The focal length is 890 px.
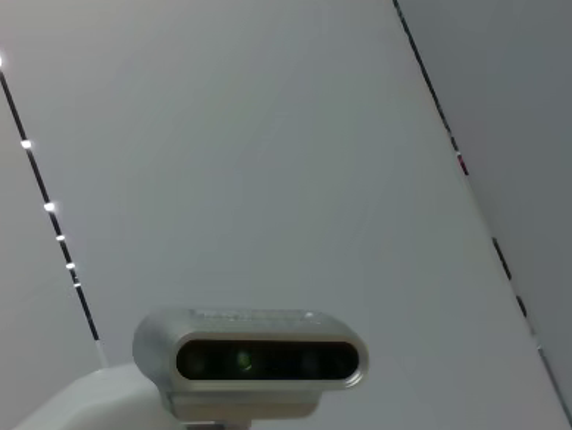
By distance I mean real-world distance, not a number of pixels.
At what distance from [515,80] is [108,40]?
1.292 ft

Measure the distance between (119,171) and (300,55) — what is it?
0.722 ft

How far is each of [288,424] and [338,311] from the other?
0.390 ft

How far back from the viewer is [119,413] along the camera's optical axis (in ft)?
1.426

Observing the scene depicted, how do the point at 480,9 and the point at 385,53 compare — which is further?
the point at 385,53

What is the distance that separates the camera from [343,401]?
33.52 inches

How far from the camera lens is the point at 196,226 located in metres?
0.865

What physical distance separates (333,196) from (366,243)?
0.058m

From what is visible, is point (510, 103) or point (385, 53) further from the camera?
point (385, 53)

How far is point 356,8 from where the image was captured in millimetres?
939

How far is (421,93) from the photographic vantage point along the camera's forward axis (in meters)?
0.930

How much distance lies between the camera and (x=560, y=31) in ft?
2.307

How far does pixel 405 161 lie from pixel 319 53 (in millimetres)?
141

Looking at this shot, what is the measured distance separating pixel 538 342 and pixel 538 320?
27mm

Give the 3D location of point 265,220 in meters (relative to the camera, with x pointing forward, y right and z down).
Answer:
(0.876, -0.020, 0.005)

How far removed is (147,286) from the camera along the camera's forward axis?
0.846 metres

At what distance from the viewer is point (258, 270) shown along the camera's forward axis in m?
0.865

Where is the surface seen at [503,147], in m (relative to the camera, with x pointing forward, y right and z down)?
(0.837, 0.205, -0.063)

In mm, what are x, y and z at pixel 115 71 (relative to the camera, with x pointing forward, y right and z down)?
(883, -167, -140)

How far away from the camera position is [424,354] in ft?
2.864
